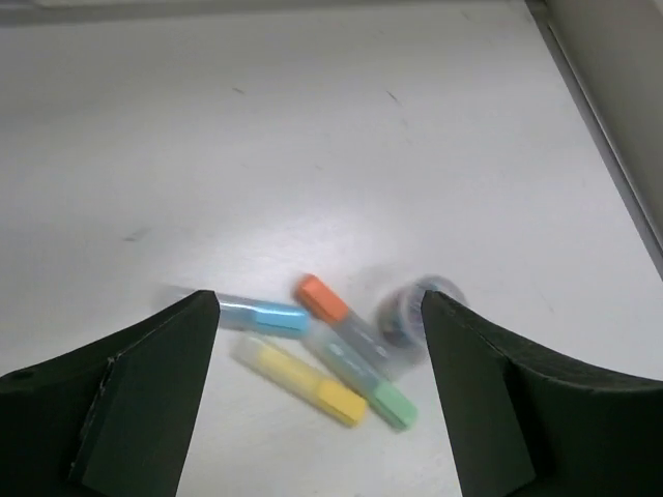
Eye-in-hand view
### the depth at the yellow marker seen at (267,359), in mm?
roughly 316 mm

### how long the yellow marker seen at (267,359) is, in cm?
roughly 11.5 cm

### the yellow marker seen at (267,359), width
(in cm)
roughly 2.5 cm

